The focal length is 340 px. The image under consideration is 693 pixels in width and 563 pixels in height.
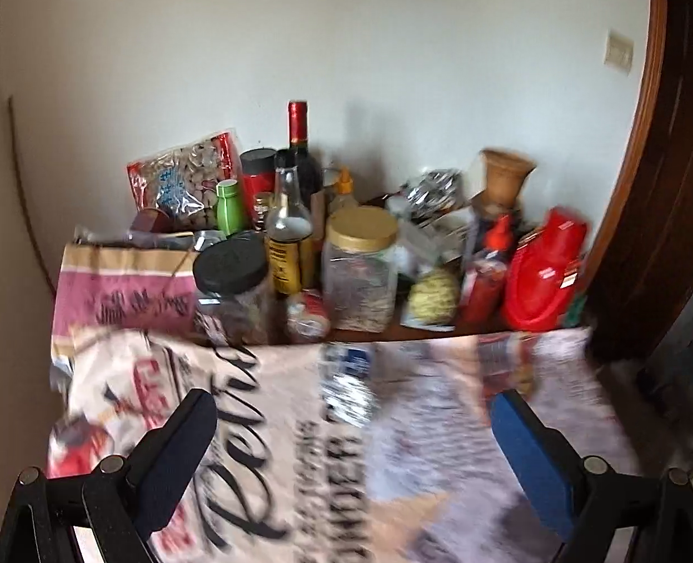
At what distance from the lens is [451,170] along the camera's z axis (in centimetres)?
64.9

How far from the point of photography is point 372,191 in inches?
26.50

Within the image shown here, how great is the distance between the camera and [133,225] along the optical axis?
523 mm

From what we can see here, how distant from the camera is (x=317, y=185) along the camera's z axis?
18.86 inches

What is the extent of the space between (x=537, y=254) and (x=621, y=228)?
1.44 metres

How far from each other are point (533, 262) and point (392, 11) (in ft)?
1.55

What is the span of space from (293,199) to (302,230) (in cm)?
4.4

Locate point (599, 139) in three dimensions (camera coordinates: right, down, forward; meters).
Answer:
(0.588, -0.342, 0.588)

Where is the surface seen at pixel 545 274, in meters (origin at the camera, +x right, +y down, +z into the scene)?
(0.262, -0.012, 0.398)

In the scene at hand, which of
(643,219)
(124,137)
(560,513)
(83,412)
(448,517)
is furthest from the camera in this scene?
(643,219)

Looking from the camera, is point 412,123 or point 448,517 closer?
point 448,517

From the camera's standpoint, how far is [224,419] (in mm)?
364

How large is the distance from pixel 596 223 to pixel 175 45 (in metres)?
1.05

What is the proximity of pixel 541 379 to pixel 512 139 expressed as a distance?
0.48 meters

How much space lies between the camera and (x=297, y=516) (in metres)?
0.28

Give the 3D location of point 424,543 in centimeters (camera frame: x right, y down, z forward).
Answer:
(7.6, 25.5, 25.5)

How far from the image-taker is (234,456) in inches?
12.97

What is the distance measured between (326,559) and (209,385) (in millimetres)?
249

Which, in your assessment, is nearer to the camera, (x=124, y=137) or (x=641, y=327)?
(x=124, y=137)

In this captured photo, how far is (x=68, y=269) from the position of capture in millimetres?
391

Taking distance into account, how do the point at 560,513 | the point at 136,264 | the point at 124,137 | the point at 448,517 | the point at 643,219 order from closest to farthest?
1. the point at 560,513
2. the point at 448,517
3. the point at 136,264
4. the point at 124,137
5. the point at 643,219

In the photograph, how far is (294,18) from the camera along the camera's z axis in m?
0.45

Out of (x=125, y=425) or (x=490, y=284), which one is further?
(x=490, y=284)
